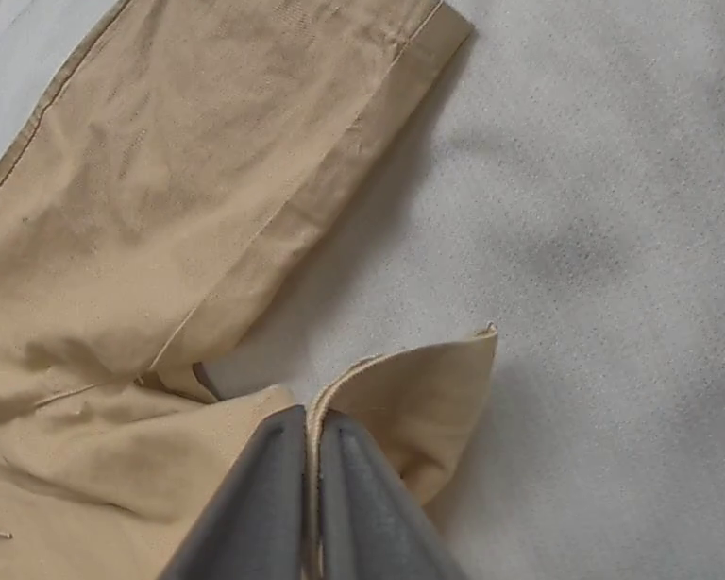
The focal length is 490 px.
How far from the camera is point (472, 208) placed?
15.6cm

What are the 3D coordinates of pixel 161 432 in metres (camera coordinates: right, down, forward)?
(-0.077, 0.059, 0.186)

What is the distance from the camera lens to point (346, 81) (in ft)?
0.556

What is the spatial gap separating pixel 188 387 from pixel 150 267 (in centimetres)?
5.3

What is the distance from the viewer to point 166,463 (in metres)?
0.189

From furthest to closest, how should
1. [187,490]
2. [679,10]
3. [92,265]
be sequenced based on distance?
[92,265], [187,490], [679,10]

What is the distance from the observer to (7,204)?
0.300 metres

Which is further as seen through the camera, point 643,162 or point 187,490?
point 187,490

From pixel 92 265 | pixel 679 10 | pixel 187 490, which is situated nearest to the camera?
pixel 679 10

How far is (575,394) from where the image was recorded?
13.9cm

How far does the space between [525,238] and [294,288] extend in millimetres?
87

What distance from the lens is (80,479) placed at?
202 millimetres

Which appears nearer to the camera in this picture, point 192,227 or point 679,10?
point 679,10

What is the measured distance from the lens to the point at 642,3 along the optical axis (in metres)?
0.131

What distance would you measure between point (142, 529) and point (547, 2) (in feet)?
0.896

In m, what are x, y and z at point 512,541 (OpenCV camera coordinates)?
(0.045, 0.076, 0.143)

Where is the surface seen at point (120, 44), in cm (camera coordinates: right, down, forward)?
(-15.6, -15.2, 26.3)

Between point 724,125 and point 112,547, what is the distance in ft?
0.981

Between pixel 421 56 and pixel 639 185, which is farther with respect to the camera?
pixel 421 56

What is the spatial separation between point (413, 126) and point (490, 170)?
0.033 m

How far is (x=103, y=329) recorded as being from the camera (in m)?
0.185

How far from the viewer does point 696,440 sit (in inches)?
4.80

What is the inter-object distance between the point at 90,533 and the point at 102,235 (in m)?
0.157
